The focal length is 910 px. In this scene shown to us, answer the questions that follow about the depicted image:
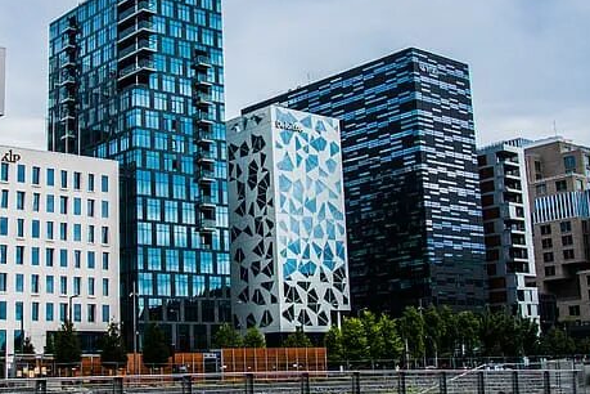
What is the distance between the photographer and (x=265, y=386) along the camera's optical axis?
28585mm

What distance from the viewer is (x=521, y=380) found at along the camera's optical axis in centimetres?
3661

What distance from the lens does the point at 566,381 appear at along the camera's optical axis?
38873 millimetres

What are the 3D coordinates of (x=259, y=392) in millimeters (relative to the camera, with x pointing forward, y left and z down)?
(28084, 1133, 5971)

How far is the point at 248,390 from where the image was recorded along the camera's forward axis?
2710 cm

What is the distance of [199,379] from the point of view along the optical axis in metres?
28.6

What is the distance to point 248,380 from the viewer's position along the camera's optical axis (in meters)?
27.0

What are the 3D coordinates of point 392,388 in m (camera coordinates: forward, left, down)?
(32.76, -3.40, 6.74)

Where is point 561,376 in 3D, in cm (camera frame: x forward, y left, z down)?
(3856, -1079, 732)

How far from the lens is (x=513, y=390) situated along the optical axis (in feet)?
116

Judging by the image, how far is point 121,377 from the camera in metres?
24.3

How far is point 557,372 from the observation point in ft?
123
